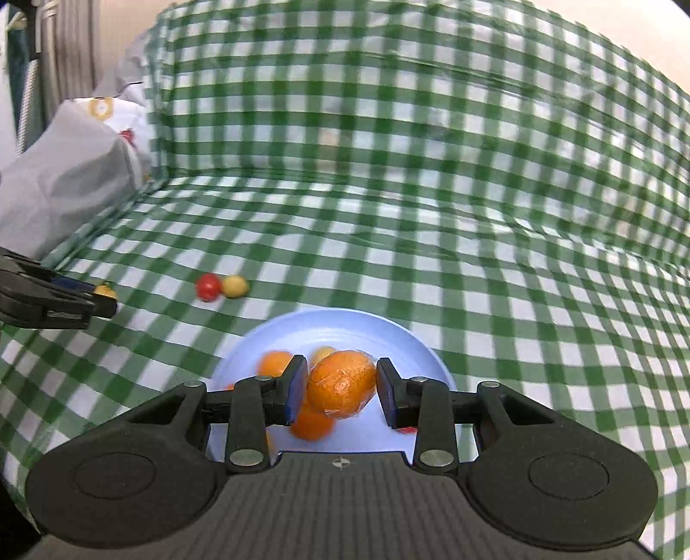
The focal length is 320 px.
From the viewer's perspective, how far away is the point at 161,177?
555 mm

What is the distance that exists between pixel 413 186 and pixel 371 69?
0.753 ft

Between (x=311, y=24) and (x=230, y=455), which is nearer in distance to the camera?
(x=230, y=455)

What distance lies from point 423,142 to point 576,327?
38.9cm

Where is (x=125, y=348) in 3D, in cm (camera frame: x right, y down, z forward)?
(-23.5, 6.5, 28.5)

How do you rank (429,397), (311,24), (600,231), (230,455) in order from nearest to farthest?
(230,455) → (429,397) → (311,24) → (600,231)

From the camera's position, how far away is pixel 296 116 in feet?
1.711

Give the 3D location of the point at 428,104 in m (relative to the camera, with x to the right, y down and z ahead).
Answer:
(0.148, -0.319, 0.477)

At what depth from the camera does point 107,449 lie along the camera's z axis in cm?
4.8

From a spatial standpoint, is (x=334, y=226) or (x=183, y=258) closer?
(x=183, y=258)

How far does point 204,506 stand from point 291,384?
0.064m

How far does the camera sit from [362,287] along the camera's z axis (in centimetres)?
37.8

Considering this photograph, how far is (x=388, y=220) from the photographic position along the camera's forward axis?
0.488m

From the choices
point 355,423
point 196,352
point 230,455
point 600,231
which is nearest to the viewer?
point 230,455

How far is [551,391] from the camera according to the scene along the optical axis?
0.276m

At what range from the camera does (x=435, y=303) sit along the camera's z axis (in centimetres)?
36.4

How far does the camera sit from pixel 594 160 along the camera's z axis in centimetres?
43.6

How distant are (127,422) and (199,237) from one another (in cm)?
42.6

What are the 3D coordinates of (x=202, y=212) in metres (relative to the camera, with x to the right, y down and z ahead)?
(-0.234, -0.127, 0.492)

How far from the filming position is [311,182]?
573 millimetres

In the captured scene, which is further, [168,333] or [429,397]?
[168,333]

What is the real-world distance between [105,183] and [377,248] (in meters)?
0.499

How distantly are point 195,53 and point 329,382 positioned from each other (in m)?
0.677
